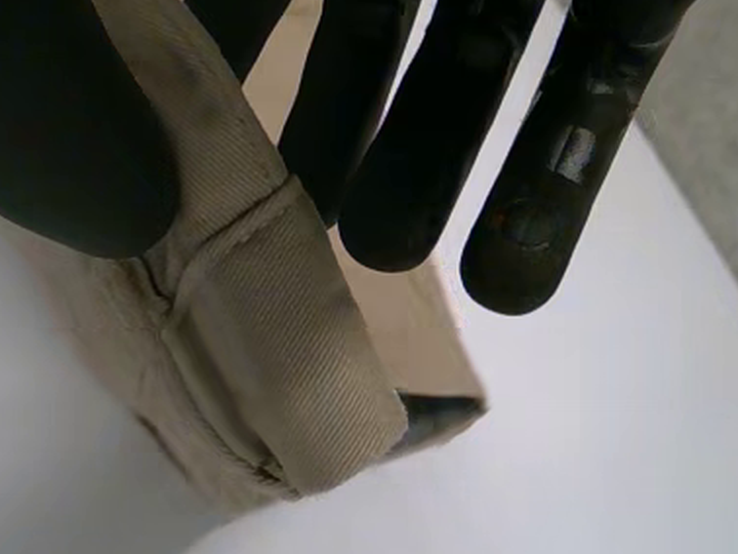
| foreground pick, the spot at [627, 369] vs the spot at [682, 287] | The spot at [627, 369] |
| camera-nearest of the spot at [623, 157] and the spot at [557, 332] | The spot at [557, 332] |
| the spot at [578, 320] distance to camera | 618 mm |
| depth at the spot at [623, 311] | 658 mm |
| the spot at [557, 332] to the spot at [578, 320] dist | 33 mm |
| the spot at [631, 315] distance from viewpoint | 661 mm |
